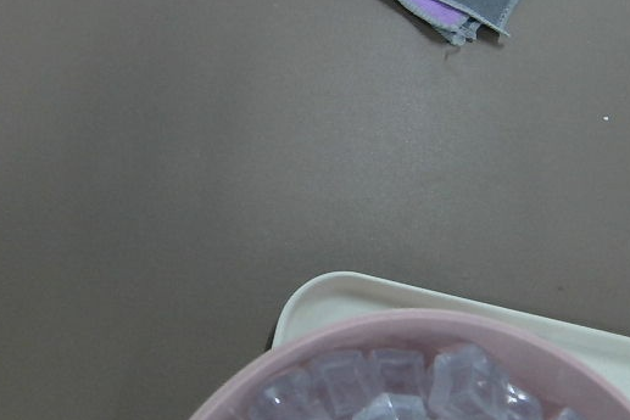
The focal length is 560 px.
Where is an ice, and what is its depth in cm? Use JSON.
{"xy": [469, 384], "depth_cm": 20.7}
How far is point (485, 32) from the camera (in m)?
0.382
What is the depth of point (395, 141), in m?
0.340
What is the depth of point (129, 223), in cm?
30.1
